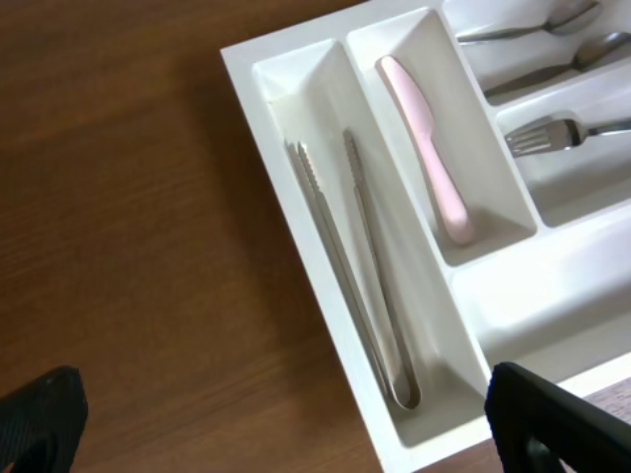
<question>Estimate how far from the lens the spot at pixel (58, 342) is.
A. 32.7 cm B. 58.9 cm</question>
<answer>A</answer>
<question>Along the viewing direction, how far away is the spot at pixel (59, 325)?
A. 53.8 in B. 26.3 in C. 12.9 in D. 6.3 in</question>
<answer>C</answer>
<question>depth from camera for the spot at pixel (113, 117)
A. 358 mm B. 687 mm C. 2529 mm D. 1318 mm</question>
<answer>A</answer>
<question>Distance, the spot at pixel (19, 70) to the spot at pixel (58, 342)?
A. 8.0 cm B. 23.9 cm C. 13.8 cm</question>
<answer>B</answer>
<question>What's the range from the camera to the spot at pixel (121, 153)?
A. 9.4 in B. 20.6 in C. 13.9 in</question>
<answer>C</answer>
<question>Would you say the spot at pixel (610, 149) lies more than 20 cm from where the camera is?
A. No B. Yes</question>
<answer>B</answer>
